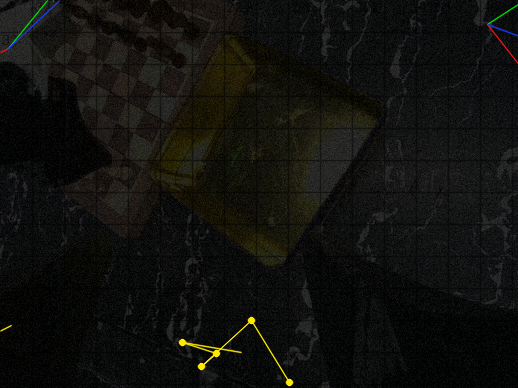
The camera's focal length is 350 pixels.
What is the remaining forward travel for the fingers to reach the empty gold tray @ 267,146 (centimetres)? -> 19.2
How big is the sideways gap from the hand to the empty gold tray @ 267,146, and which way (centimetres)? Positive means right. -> 5.8
